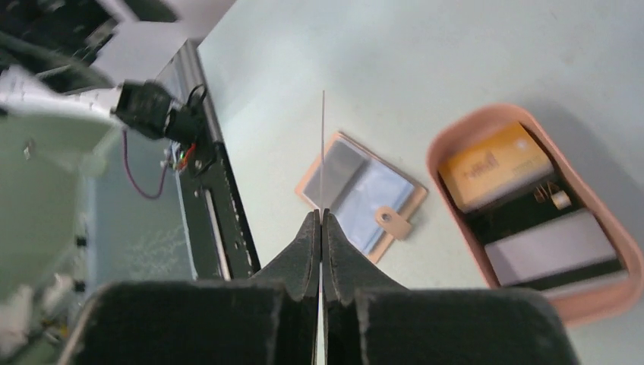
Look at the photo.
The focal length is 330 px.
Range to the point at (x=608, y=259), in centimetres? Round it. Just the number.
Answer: 25
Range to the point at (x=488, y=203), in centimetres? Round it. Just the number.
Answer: 30
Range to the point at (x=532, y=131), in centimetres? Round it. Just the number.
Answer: 29
